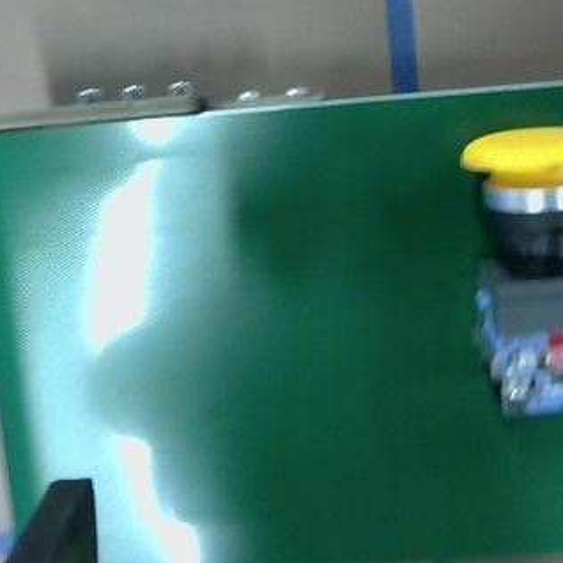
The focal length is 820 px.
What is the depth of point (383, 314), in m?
0.26
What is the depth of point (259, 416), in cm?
26.4
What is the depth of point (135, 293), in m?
0.26
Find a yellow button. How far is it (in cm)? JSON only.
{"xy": [551, 156], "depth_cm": 24.2}
